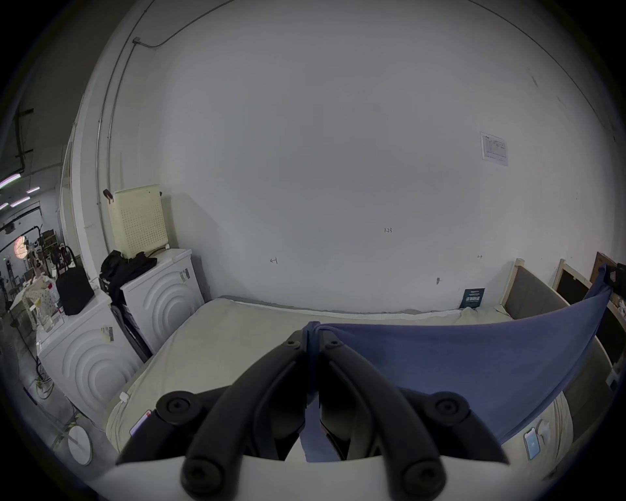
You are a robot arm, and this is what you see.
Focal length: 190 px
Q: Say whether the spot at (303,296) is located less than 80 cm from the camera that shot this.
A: No
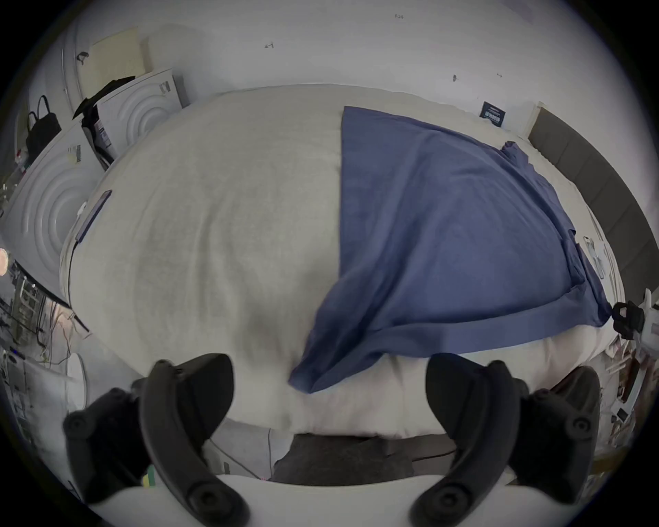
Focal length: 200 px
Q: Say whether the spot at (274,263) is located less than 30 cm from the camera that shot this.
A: Yes
